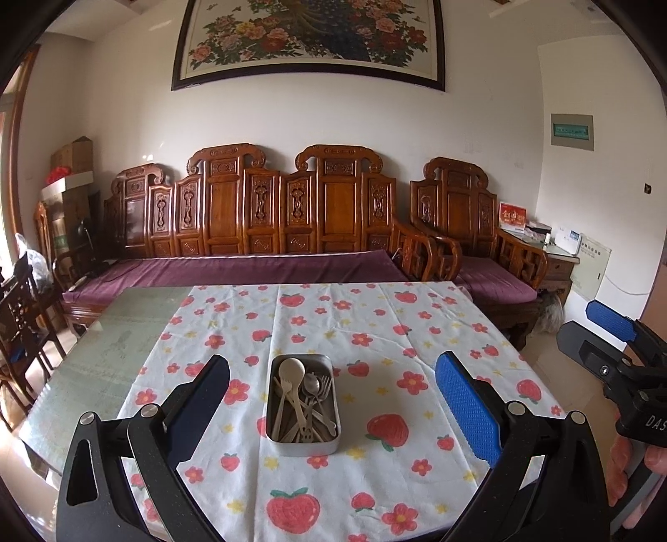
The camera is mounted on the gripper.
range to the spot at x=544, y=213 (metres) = 1.55
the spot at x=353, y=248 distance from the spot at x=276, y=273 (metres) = 0.53
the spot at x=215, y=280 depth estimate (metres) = 1.15
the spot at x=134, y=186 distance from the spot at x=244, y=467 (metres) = 1.84
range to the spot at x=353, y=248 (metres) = 1.54
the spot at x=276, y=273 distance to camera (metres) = 1.24
